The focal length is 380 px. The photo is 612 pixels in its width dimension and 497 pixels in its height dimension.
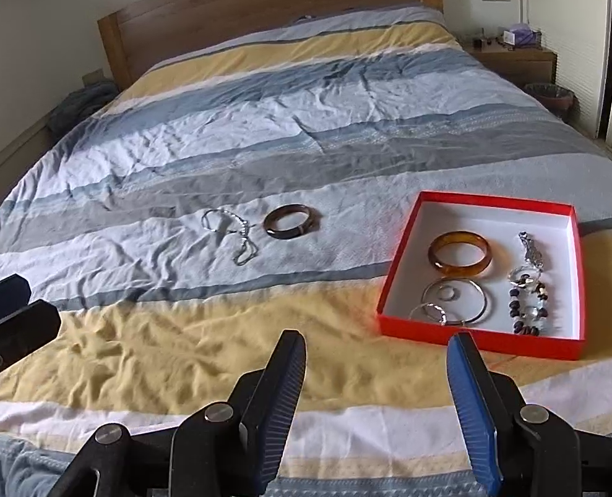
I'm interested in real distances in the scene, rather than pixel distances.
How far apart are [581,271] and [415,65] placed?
1.000 meters

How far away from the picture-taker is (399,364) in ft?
1.126

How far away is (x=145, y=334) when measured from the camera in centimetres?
44.7

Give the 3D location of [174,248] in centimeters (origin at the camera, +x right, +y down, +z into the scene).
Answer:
(-20.7, 0.0, 57.6)

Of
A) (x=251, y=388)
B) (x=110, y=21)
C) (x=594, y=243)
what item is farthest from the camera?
(x=110, y=21)

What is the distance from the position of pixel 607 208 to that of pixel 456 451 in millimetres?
405

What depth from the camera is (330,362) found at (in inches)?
14.34

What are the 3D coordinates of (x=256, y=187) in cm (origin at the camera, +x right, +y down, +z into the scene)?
(-8.7, -10.4, 65.4)

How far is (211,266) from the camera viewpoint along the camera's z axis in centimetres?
52.3

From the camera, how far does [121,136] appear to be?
118.8 centimetres

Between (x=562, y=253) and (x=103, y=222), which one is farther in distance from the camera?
(x=103, y=222)

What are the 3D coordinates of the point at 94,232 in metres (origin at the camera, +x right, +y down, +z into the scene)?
(-0.427, -0.030, 0.682)

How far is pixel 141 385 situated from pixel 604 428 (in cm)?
46.5

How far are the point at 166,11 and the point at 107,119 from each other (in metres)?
0.730

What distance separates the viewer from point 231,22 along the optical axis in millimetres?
1698

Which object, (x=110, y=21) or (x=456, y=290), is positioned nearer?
(x=456, y=290)

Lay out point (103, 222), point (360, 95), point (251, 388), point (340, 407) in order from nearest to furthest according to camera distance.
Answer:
point (251, 388) < point (340, 407) < point (103, 222) < point (360, 95)

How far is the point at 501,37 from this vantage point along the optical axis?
1642 mm

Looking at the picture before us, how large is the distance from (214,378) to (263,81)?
43.52 inches

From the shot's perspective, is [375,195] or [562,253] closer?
[562,253]

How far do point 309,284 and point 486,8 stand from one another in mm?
2009

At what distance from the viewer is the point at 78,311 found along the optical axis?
0.510 meters

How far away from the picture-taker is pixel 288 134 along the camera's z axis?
2.680ft
